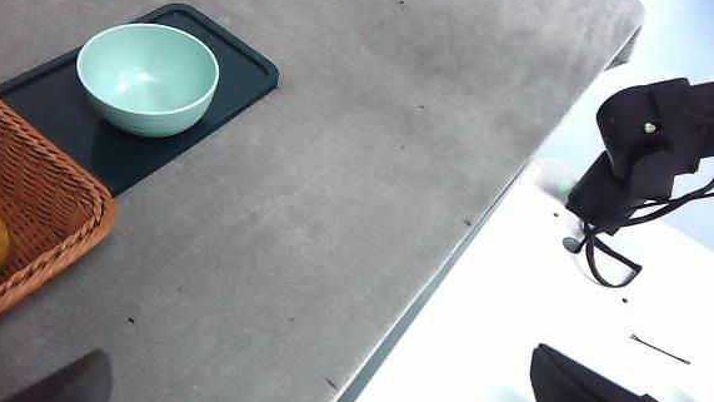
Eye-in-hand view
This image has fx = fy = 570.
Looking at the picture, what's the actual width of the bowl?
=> roughly 11.7 cm
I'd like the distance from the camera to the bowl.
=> roughly 55.9 cm
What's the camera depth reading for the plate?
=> roughly 61.5 cm
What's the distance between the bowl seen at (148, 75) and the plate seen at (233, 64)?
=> roughly 9.7 cm
